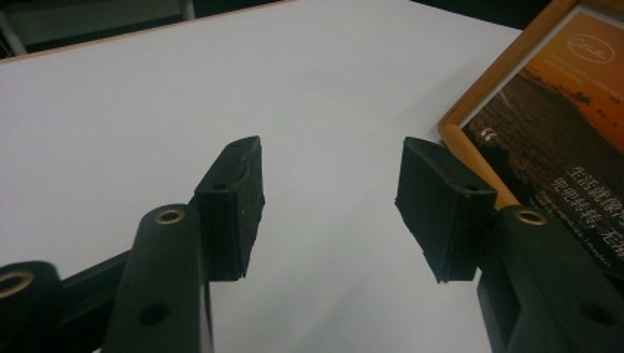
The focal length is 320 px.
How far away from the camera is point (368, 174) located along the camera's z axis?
218 millimetres

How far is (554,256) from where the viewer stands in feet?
0.199

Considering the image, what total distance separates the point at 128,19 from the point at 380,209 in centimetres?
186.3

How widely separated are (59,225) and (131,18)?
5.947 feet

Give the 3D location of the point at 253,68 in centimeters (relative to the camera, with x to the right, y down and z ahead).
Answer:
(-6.0, -11.5, 33.9)

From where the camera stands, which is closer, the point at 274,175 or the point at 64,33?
the point at 274,175

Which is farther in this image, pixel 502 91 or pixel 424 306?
pixel 502 91

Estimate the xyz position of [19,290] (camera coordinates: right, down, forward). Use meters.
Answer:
(-0.051, 0.020, 0.055)

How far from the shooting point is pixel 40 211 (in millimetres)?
177

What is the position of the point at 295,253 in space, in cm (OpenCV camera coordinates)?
(-0.8, 4.0, 16.5)

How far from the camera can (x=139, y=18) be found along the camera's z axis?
162.6 cm

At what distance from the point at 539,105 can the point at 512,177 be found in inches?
1.95

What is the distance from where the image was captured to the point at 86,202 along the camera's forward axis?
183mm

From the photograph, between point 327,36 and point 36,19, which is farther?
point 36,19

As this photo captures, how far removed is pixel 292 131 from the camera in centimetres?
25.1

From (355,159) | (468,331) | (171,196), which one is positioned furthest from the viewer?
(355,159)

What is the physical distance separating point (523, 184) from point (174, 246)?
204mm

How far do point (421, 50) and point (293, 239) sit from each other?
0.356 metres

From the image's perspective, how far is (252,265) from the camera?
15.8 centimetres

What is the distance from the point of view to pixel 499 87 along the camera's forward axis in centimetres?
22.4

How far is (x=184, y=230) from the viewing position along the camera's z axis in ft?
0.224

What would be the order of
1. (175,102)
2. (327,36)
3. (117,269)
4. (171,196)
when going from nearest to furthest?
(117,269) → (171,196) → (175,102) → (327,36)

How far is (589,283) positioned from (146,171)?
21.8cm
